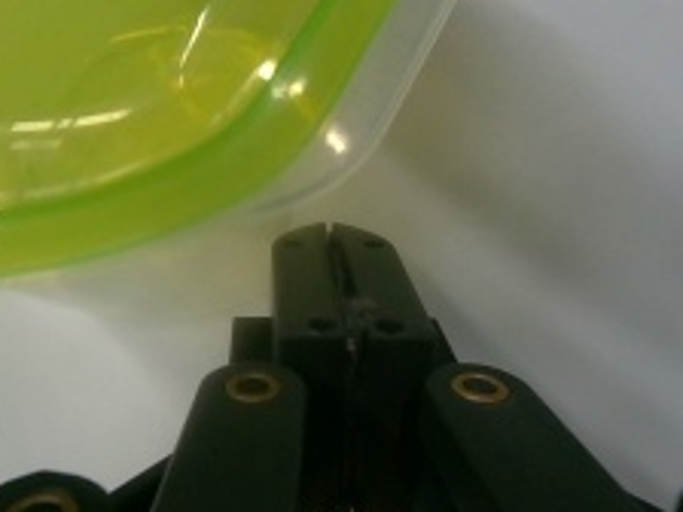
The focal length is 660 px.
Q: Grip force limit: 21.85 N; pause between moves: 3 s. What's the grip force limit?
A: The grip force limit is 21.85 N.
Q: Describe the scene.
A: A black two-fingered gripper with closed jaws points toward a rounded plastic item with a translucent lime-green part and a clear rim. They are set against a plain, whitish surface with soft shadows, and bright reflections show on the plastic.
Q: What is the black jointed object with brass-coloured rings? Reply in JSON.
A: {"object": "gripper"}
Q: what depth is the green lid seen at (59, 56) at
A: 15.8 centimetres
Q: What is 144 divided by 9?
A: 144 divided by 9 is 16.
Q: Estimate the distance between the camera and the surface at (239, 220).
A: 12.1 centimetres
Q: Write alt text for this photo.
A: A black robot gripper with its jaws closed beside a translucent green and clear plastic container.
